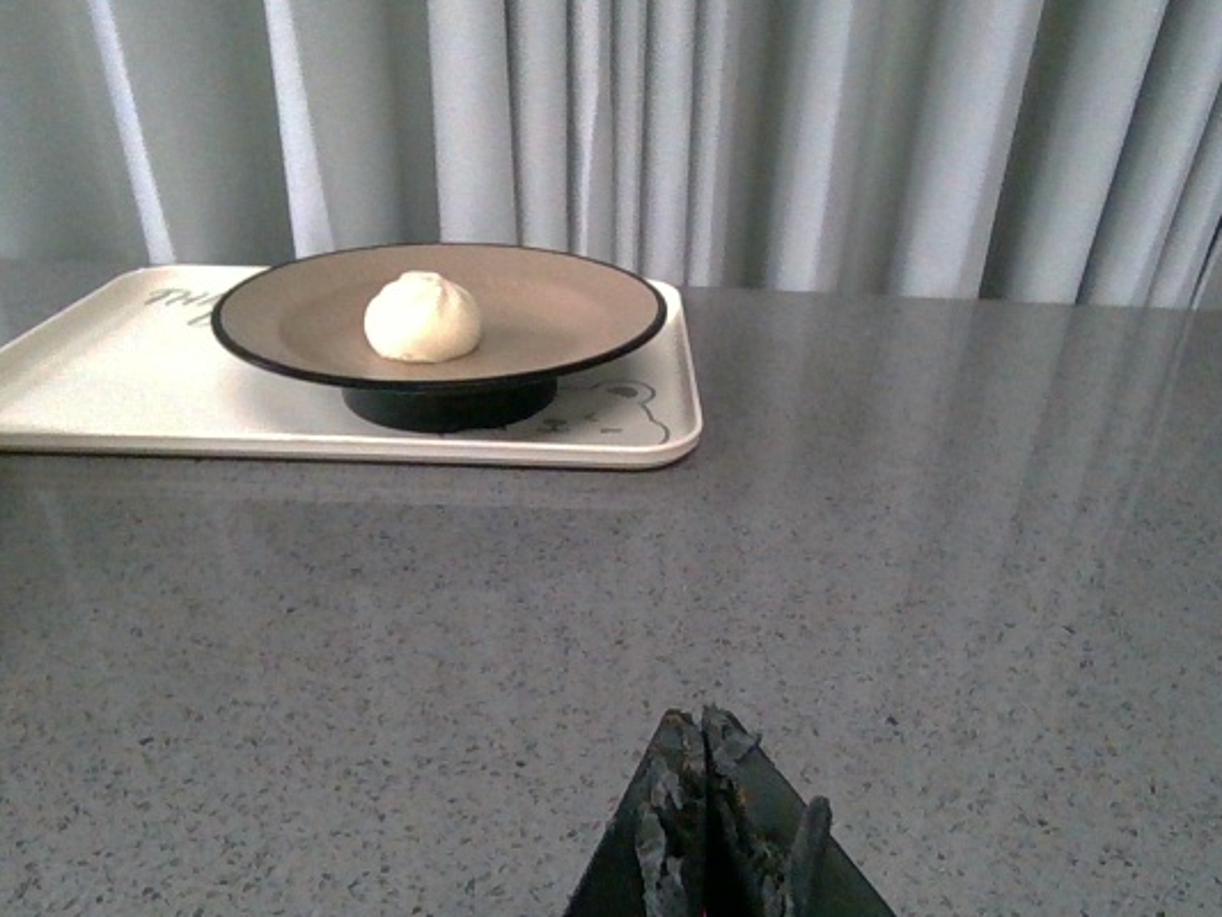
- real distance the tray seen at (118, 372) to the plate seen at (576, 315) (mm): 255
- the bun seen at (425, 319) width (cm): 6
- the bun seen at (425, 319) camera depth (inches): 18
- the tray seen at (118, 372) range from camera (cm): 50
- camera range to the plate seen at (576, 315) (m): 0.51
